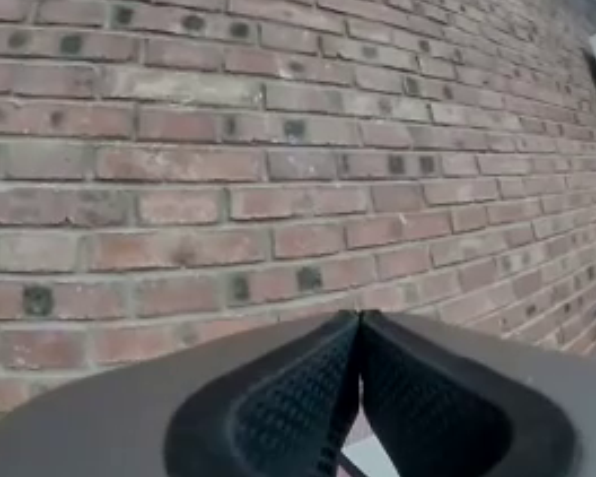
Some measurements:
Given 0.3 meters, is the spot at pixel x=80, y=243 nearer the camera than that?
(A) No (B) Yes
(A) No
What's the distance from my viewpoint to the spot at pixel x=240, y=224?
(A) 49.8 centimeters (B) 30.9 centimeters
(A) 49.8 centimeters
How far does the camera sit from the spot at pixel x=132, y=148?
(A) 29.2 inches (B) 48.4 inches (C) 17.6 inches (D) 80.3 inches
(C) 17.6 inches
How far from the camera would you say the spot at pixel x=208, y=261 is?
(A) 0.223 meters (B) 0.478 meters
(B) 0.478 meters
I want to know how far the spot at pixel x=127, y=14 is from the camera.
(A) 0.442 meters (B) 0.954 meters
(A) 0.442 meters
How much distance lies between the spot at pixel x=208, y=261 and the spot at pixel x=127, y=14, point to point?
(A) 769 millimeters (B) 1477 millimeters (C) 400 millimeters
(C) 400 millimeters
